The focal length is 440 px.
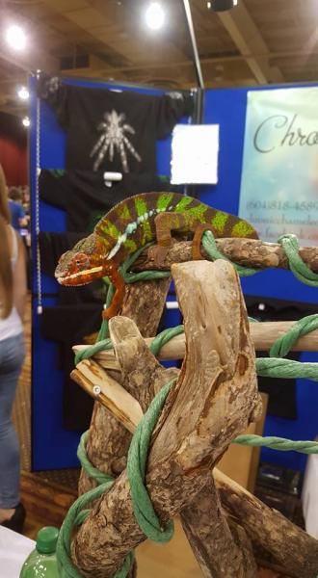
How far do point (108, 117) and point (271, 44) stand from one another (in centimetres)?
159

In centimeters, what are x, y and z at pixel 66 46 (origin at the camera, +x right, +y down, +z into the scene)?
(-66, -172, 309)

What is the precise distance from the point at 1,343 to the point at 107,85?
3.76 feet

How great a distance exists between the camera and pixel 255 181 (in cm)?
193

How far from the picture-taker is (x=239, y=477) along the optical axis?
1707 mm

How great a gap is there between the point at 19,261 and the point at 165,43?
7.20 ft

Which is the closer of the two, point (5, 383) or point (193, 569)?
point (193, 569)

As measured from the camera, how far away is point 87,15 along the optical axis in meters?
2.71

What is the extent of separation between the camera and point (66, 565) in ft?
1.59

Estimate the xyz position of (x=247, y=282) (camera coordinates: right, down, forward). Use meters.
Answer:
(0.40, -0.03, 1.99)

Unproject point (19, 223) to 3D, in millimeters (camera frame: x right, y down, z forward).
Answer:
(-1249, -583, 3916)

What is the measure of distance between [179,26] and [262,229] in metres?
1.64

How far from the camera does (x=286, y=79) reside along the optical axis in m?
2.89

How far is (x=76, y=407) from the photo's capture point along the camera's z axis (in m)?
2.06

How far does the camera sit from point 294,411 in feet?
6.50

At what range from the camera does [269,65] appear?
9.86ft

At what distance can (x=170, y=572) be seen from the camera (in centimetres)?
105

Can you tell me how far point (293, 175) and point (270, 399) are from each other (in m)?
1.00

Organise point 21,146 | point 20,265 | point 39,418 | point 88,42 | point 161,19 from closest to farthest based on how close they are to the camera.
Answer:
point 20,265, point 39,418, point 161,19, point 88,42, point 21,146

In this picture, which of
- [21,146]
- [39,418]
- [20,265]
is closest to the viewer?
[20,265]

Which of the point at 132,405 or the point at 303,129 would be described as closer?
the point at 132,405

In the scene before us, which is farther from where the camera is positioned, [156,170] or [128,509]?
[156,170]

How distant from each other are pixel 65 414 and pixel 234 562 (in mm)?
1657
